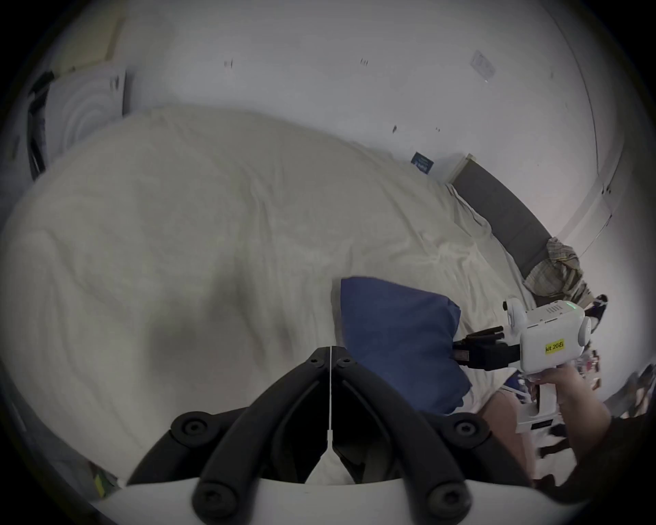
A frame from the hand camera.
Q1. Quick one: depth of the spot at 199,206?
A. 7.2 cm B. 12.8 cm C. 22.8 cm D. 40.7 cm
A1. C.

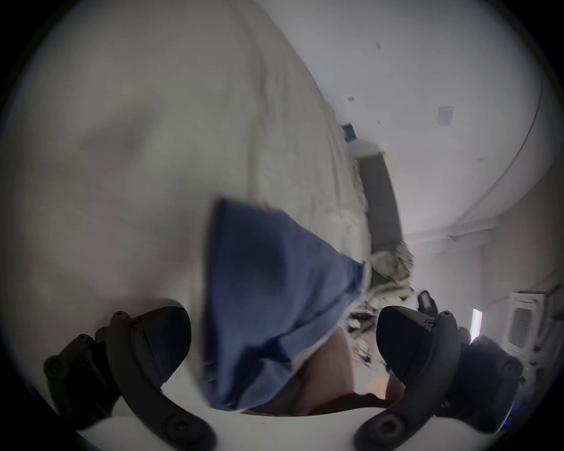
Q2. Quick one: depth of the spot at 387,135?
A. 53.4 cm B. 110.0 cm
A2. B.

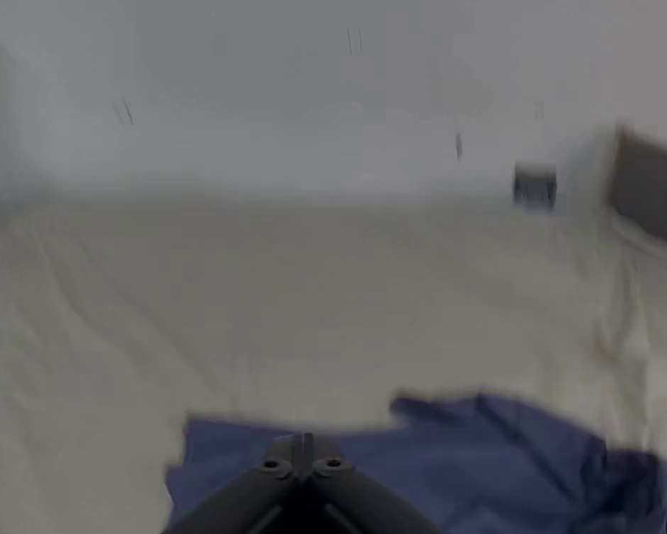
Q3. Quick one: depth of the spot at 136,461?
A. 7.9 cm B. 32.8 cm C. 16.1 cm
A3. B.

